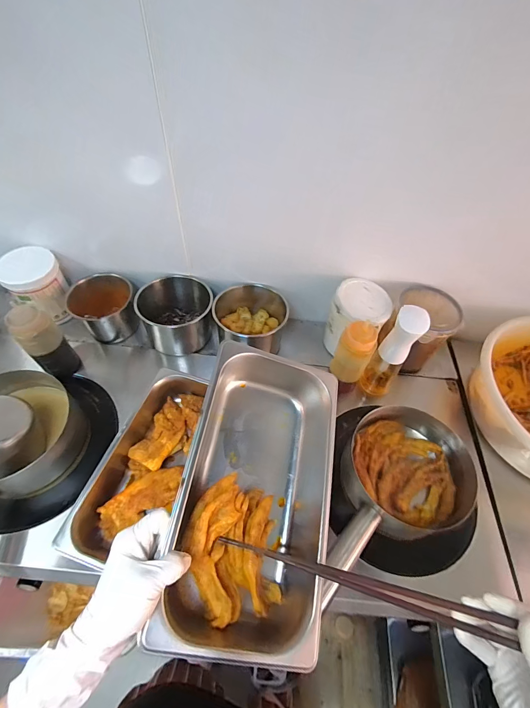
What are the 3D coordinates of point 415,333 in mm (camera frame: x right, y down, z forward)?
(248, -34, 548)

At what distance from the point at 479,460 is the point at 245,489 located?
1.652 feet

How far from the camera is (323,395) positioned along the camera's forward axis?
18.65 inches

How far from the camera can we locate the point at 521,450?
0.598m

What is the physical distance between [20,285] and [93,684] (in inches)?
26.10

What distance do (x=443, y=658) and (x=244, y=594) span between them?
0.690 meters

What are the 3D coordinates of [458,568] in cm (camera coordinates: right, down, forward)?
(31.2, 34.6, 53.9)

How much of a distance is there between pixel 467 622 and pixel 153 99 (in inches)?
50.21

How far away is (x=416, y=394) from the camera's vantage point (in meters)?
0.789

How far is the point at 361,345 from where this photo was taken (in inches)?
23.82

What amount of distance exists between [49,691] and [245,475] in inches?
9.75

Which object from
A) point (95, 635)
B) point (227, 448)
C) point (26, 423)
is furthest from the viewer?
point (26, 423)

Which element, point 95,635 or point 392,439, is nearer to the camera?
point 95,635

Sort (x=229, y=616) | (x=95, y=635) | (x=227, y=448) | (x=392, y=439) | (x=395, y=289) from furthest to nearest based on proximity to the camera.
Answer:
(x=395, y=289) > (x=392, y=439) > (x=227, y=448) > (x=229, y=616) > (x=95, y=635)

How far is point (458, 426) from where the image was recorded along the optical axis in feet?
2.370

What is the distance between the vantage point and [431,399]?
765 mm

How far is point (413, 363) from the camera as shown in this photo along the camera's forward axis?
721mm

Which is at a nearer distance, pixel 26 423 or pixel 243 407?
pixel 243 407

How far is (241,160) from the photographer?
1145 millimetres

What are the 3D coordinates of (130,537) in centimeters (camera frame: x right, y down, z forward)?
(-12.9, 17.6, 32.1)

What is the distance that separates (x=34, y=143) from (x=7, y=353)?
0.688 metres

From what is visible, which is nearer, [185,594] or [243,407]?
[185,594]

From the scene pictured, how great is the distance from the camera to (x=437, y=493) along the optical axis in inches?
22.85
